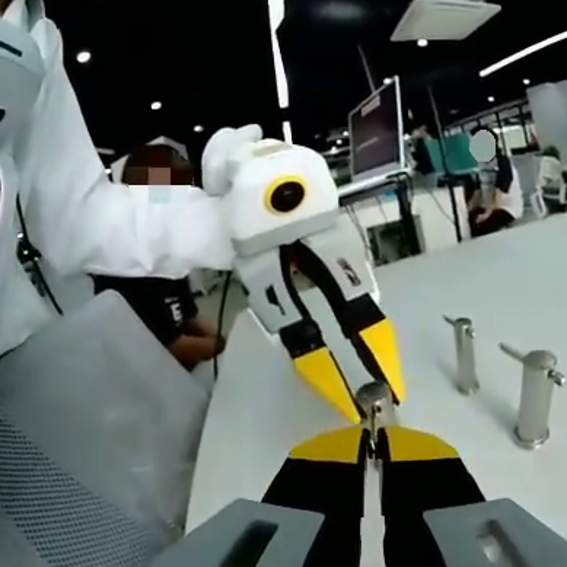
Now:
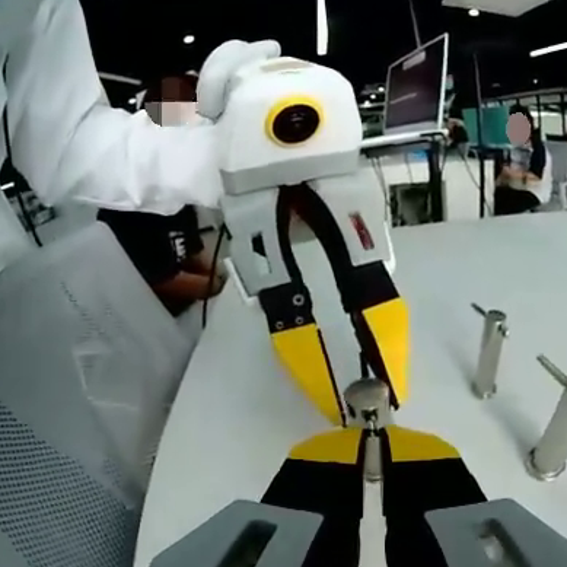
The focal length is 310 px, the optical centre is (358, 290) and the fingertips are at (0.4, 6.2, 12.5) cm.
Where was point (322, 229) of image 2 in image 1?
[318, 276]
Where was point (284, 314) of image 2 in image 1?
[301, 343]
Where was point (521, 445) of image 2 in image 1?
[506, 425]
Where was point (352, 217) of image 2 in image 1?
[339, 263]
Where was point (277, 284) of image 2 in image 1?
[292, 323]
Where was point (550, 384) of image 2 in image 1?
[513, 364]
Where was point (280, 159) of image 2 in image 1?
[278, 225]
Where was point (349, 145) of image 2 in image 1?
[328, 206]
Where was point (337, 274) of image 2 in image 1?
[335, 310]
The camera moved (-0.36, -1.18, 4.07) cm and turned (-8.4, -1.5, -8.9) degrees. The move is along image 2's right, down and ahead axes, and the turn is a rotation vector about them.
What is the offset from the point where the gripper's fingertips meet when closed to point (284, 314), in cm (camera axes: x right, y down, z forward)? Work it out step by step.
Same point in image 1: (301, 343)
Lens distortion: small
Without the rotation = (301, 343) rotated by (8.4, 1.5, 8.9) degrees = (306, 288)
Disparity in y = 288 − 314 = -26 px
Pixels from centre = 288 − 290 = -2 px
Depth = (focal length × move down − pixels from centre × move ahead) ÷ disparity = (310 × (-1.18) − (-2) × 4.07) ÷ (-26) = (-365.8 − (-8.14)) ÷ (-26) = -357.66 ÷ (-26) = 13.8 cm
Right of the camera = (x − centre x) × depth ÷ focal length = (284 − 358) × 13.8 ÷ 310 = -3.3 cm
Down from the camera = (y − centre y) × depth ÷ focal length = (314 − 290) × 13.8 ÷ 310 = 1.1 cm
Offset = (right, down, depth) − fingertips = (-3.3, 1.1, 13.8) − (0.4, 6.2, 12.5) = (-3.7, -5.1, 1.3) cm
If I closed now, would that point be between the fingertips? no
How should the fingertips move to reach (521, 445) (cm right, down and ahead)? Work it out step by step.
Same point in image 1: (506, 425)
Lens distortion: too large to triangulate
Depth by eye ≈ 15.0 cm
Right of the camera ≈ 9.7 cm
Down from the camera ≈ 9.2 cm
Offset = (right, down, depth) − fingertips = (9.7, 9.2, 15.0) − (0.4, 6.2, 12.5) = (9.3, 3.0, 2.5) cm
If I closed now, would that point be between the fingertips? no
